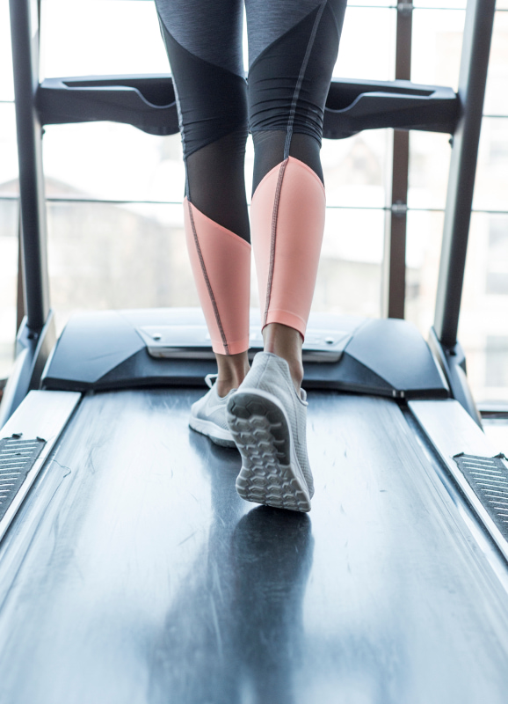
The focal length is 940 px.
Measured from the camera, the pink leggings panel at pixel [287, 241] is 125 cm away.
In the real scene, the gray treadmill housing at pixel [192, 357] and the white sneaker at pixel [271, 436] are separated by 87 cm, point to point.
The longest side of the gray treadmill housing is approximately 82 cm.
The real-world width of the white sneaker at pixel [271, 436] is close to 9 cm.
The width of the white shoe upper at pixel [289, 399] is 8 cm.
